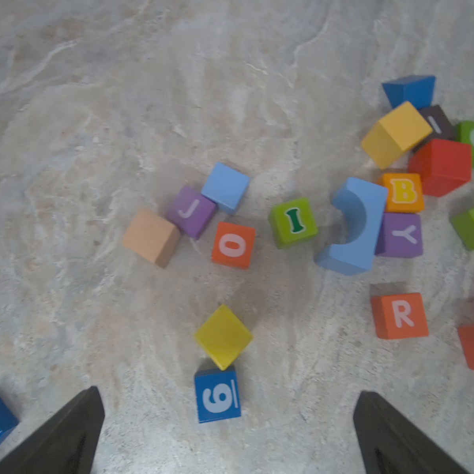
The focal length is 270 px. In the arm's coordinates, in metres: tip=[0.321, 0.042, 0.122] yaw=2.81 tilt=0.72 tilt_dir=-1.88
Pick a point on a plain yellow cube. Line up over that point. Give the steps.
Plain yellow cube: pixel (224, 336)
Going straight down, the gripper lands at: (229, 367)
Gap right in the image: about -0.004 m
Gap up in the image: about 0.018 m
Image right, in the arm's axes = (cos(yaw), sin(yaw)) = (cos(2.81), sin(2.81)) = (-0.946, 0.326)
Image up, in the arm's axes = (-sin(yaw), cos(yaw)) = (-0.326, -0.946)
Move = gap right * image right + gap up * image up = -0.004 * (-0.946, 0.326) + 0.018 * (-0.326, -0.946) = (-0.002, -0.018) m
Target = tip + move = (0.321, 0.042) + (-0.002, -0.018) = (0.319, 0.024) m
Length of the move = sqrt((-0.002)^2 + (-0.018)^2) = 0.018 m
Lined up already (within 0.02 m)? 0.018 < 0.02, so yes
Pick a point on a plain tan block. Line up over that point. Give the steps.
Plain tan block: pixel (153, 236)
Going straight down, the gripper lands at: (229, 367)
Gap right in the image: about -0.056 m
Gap up in the image: about 0.082 m
Image right, in the arm's axes = (cos(yaw), sin(yaw)) = (cos(2.81), sin(2.81)) = (-0.946, 0.326)
Image up, in the arm's axes = (-sin(yaw), cos(yaw)) = (-0.326, -0.946)
Move = gap right * image right + gap up * image up = -0.056 * (-0.946, 0.326) + 0.082 * (-0.326, -0.946) = (0.026, -0.096) m
Target = tip + move = (0.321, 0.042) + (0.026, -0.096) = (0.347, -0.054) m
Length of the move = sqrt(0.026^2 + (-0.096)^2) = 0.099 m
Lined up already (within 0.02 m)? 0.099 >= 0.02, so no
